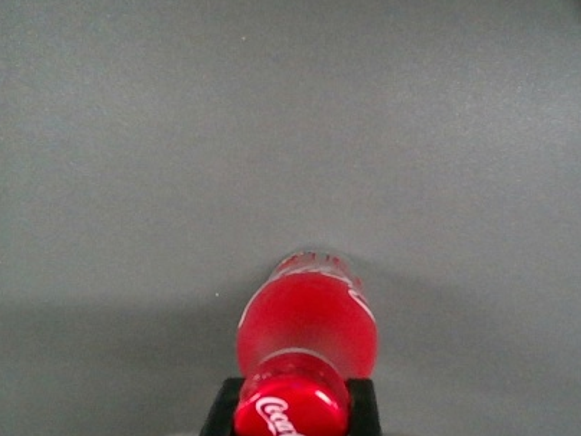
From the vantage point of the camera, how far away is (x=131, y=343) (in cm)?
32.1

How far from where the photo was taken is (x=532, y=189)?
301 millimetres

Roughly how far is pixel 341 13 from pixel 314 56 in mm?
28

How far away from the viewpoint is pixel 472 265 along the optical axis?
11.99 inches

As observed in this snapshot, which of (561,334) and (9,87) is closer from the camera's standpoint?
(561,334)

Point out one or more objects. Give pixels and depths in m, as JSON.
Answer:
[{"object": "bottle", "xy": [308, 320], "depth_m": 0.170}]

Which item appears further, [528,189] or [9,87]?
[9,87]

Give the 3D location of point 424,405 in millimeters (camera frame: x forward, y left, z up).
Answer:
(309, -76, -106)

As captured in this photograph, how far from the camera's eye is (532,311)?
0.993ft

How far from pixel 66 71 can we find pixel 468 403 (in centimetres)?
29.4

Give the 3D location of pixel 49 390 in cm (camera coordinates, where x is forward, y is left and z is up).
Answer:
(32.6, 13.8, -10.0)

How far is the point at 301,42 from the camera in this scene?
1.011 feet

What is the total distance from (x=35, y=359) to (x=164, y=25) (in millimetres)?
204

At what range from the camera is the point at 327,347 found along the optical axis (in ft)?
0.529

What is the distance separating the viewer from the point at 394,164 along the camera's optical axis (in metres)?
0.306

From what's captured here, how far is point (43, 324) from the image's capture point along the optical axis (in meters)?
0.325

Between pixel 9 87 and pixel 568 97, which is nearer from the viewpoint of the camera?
pixel 568 97

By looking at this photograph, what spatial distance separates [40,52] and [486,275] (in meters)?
0.281
